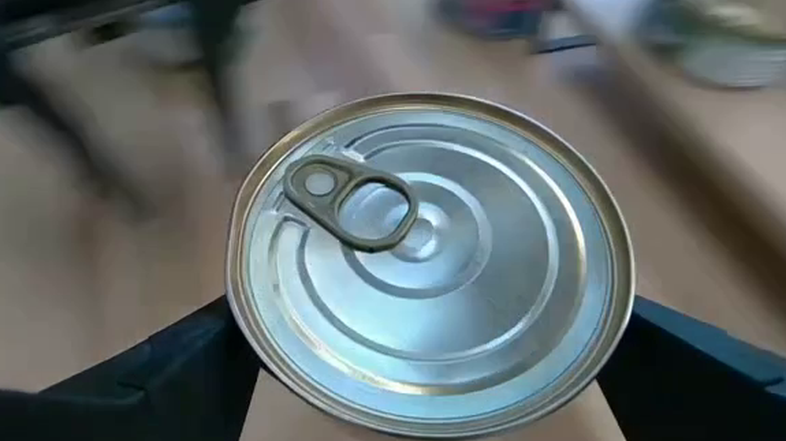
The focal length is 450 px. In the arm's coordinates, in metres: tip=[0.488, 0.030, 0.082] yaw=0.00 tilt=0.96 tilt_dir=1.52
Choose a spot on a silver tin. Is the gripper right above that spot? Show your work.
Silver tin: pixel (428, 257)
Where the gripper would land: (426, 299)
Gap right in the picture ≈ -0.004 m
Gap up in the picture ≈ -0.003 m
Picture right, in the arm's axes = (cos(yaw), sin(yaw)) = (cos(0.00), sin(0.00)) = (1.000, 0.000)
Picture up, in the arm's axes = (-sin(yaw), cos(yaw)) = (0.000, 1.000)
Move = gap right × picture right + gap up × picture up = -0.004 × (1.000, 0.000) + (-0.003) × (0.000, 1.000) = (-0.004, -0.003) m
Target = tip + move = (0.488, 0.030) + (-0.004, -0.003) = (0.484, 0.027) m
Distance to move = √((-0.004)² + (-0.003)²) = 0.005 m
Lined up (within 0.02 m)? 0.005 < 0.02, so yes
